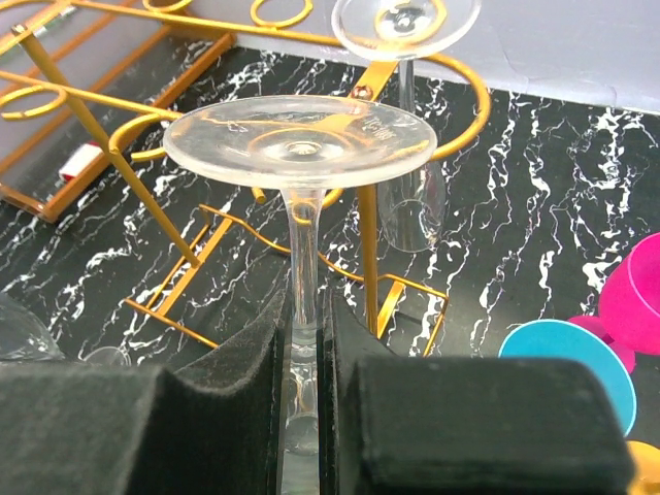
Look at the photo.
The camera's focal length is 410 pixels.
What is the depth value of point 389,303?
0.429 meters
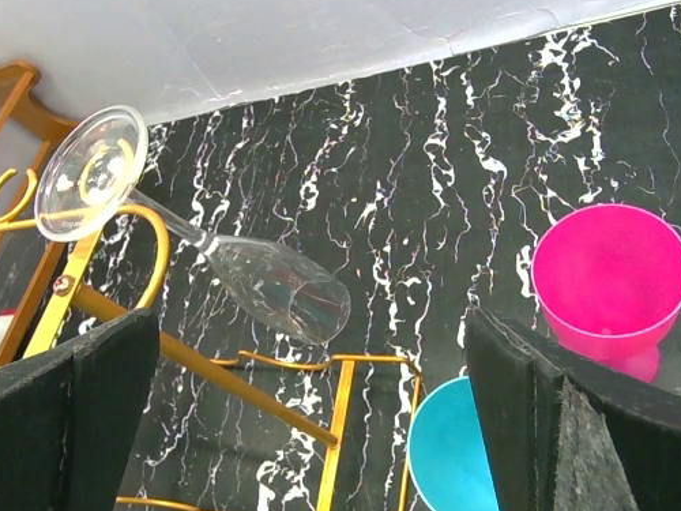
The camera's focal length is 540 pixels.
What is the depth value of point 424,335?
0.506 meters
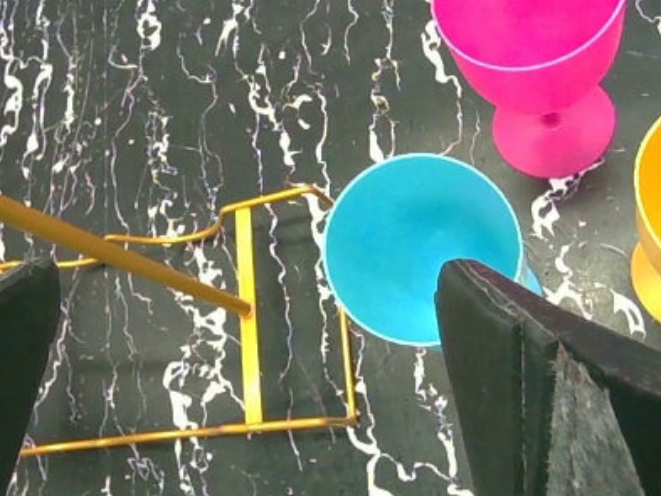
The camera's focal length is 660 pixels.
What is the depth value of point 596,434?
0.084 meters
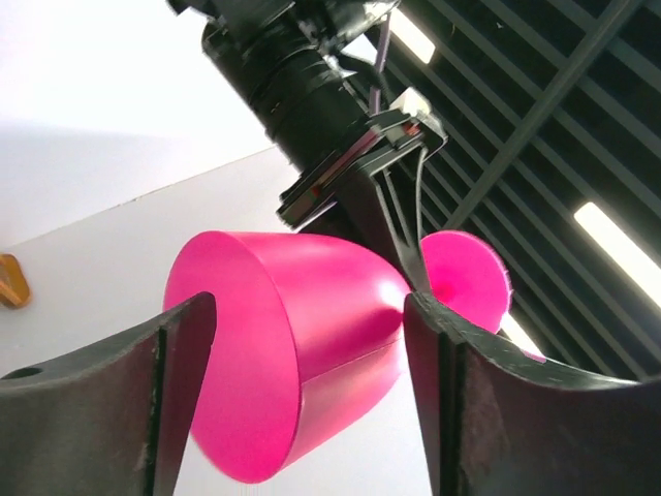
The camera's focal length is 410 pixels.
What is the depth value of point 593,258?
1.914 meters
